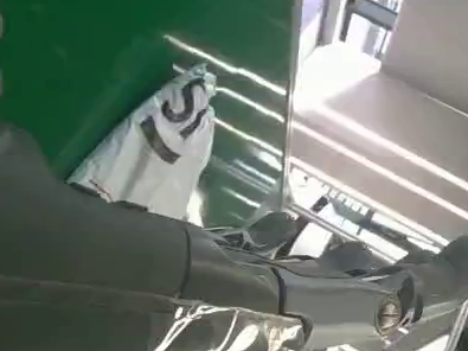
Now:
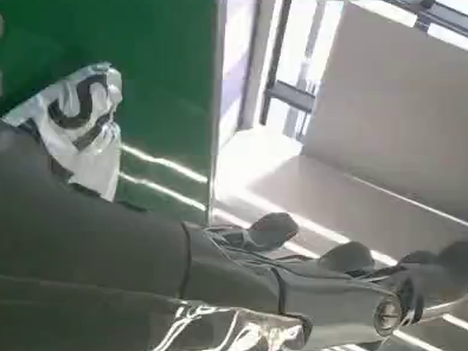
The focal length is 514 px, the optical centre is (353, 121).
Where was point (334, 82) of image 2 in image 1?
[417, 1]
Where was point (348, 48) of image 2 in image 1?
out of view
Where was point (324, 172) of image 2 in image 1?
[401, 91]
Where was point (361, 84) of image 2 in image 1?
[446, 2]
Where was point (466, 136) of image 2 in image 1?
out of view
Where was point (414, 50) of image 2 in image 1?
out of view
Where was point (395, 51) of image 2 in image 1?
out of view
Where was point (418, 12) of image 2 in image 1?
out of view
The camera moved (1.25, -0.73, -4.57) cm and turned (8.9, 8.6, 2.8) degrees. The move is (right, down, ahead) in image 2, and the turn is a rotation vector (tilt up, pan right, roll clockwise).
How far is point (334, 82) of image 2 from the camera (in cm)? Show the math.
Match in image 1: (417, 1)
Lens distortion: small
Corrected for the turn = (417, 1) rotated by (-8.9, -8.6, -2.8) degrees = (335, 82)
Disparity in x = 335 - 334 = 1 px, too small to triangulate
Depth by eye ≈ 405.1 cm
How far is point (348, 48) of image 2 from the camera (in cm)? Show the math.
Match in image 1: out of view, so can't triangulate
Depth by eye ≈ 379.7 cm
